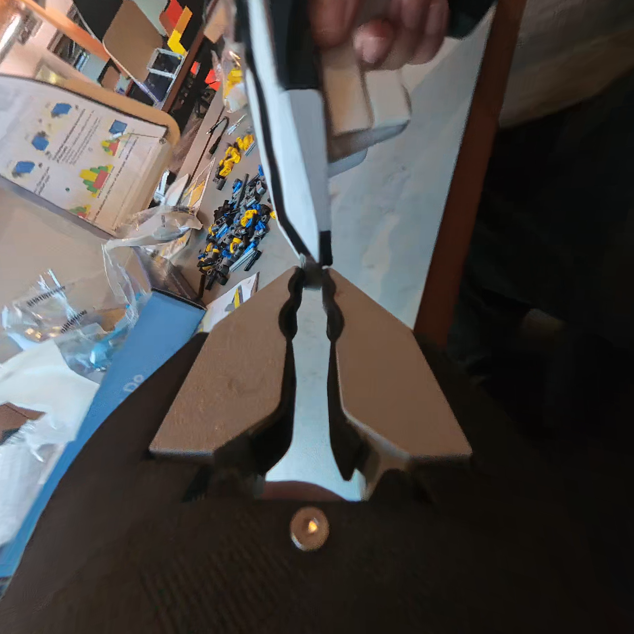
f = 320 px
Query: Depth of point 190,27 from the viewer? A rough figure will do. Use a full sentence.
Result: Point 190,27 is at a depth of 1.76 m.
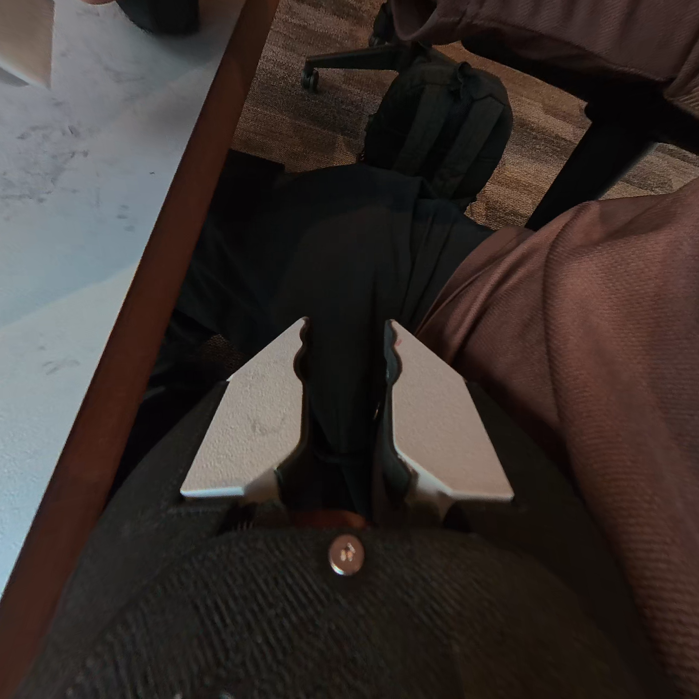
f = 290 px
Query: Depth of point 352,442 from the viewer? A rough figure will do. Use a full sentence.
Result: Point 352,442 is at a depth of 0.20 m.
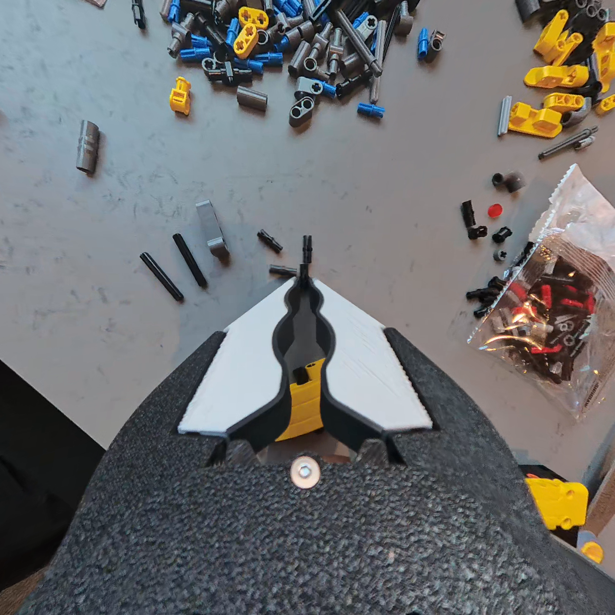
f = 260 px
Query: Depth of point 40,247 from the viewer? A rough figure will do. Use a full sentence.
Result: Point 40,247 is at a depth of 0.14 m.
